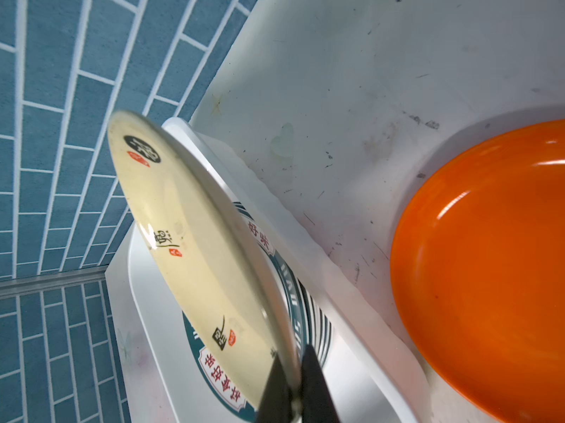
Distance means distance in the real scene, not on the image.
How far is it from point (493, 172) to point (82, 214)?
2.148 ft

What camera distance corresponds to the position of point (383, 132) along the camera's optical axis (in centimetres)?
18.5

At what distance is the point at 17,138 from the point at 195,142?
29.1cm

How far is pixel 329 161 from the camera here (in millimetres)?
216

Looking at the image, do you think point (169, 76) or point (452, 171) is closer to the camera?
point (452, 171)

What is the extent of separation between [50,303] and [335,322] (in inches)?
33.53

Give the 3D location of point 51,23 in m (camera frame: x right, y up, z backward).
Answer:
(-0.224, 0.172, -0.253)

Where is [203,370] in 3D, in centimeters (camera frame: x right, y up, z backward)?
(-9.3, -17.7, -28.0)

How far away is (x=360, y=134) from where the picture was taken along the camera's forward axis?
0.20m

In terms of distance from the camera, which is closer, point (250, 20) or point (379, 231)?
point (379, 231)

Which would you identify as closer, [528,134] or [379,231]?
[528,134]

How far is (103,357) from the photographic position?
66.5 centimetres

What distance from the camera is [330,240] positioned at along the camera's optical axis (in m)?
0.21

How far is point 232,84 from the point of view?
0.31 meters

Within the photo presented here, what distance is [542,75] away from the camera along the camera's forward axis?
0.13 m

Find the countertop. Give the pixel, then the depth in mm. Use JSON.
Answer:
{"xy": [352, 72], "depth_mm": 202}

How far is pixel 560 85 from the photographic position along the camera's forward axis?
123 millimetres

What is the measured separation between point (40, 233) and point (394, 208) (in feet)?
2.19
